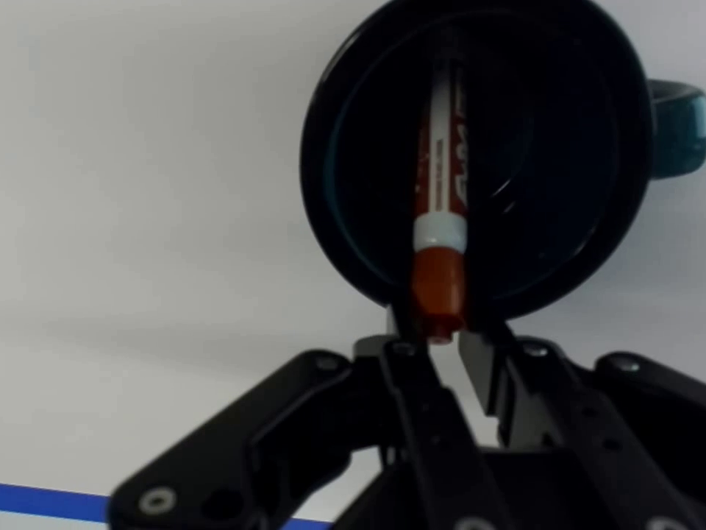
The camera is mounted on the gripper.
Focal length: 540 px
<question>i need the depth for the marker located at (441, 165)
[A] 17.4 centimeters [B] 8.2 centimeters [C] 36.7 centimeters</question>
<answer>A</answer>
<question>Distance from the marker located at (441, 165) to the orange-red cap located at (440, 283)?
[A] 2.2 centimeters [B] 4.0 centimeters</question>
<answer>B</answer>
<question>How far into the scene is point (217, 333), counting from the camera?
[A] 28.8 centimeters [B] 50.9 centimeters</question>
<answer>A</answer>
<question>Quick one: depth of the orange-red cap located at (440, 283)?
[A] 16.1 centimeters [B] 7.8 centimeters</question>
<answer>A</answer>
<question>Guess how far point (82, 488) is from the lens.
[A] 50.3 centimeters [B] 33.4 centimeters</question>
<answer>B</answer>
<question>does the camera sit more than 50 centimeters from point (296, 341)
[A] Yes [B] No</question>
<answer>B</answer>
